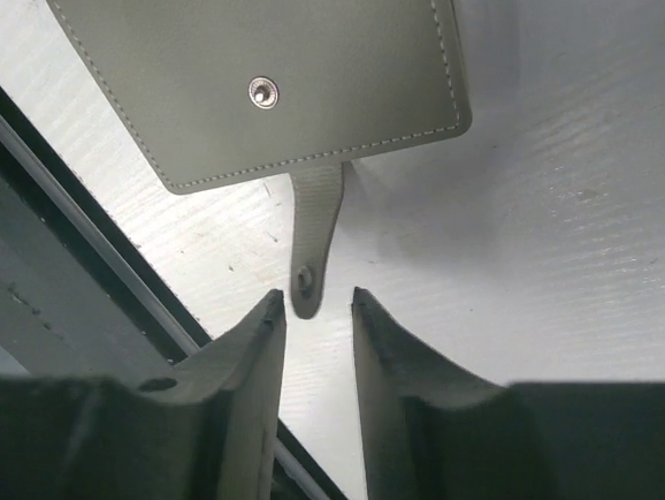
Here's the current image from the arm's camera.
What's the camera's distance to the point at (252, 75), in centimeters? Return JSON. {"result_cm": 12.0}
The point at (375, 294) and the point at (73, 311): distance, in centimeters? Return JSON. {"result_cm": 17.3}
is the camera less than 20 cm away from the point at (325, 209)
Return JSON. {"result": true}
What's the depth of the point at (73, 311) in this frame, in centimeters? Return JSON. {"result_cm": 24.1}
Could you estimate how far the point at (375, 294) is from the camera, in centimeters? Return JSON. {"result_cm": 17.3}
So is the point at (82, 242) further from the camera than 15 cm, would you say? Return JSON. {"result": true}
